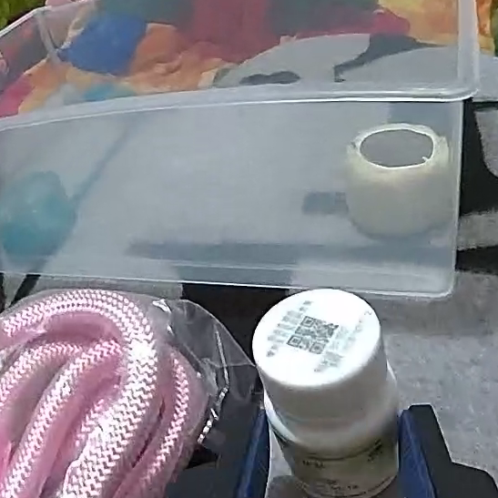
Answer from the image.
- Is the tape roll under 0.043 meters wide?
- Yep.
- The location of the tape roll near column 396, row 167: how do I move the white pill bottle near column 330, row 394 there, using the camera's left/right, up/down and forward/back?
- Right by 0.017 meters, up by 0.049 meters and forward by 0.040 meters.
